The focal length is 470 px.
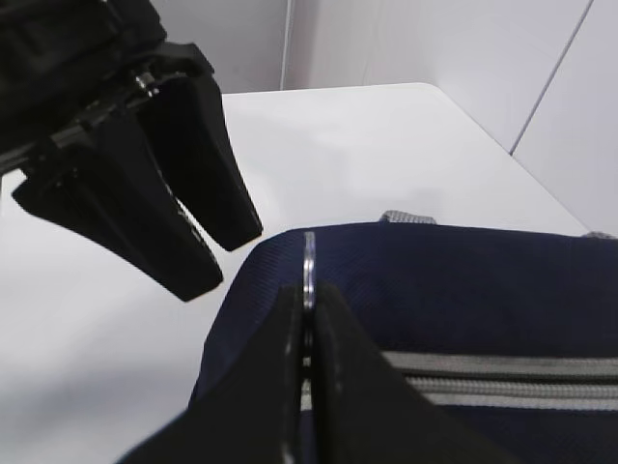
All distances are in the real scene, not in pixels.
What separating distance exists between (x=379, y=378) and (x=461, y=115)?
697 millimetres

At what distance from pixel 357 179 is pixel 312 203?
77 millimetres

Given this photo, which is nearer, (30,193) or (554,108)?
(30,193)

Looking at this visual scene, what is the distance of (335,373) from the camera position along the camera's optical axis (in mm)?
78

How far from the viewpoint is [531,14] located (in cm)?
58.8

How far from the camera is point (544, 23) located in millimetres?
572

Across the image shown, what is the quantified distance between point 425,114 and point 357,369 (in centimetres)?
67.1

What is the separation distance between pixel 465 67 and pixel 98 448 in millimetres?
653

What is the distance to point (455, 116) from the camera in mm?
712

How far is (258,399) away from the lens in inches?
2.77

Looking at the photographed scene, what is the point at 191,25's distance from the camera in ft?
3.698

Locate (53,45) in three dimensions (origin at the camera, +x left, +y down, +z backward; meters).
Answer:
(0.078, -0.051, -0.145)

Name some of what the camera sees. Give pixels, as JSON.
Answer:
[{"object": "ring", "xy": [309, 266]}]

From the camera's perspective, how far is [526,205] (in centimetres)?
57.1

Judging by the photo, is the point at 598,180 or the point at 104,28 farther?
the point at 598,180

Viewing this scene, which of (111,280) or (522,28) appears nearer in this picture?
(111,280)

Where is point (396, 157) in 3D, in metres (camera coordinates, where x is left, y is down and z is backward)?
(-0.111, -0.074, -0.615)

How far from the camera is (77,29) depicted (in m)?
0.148
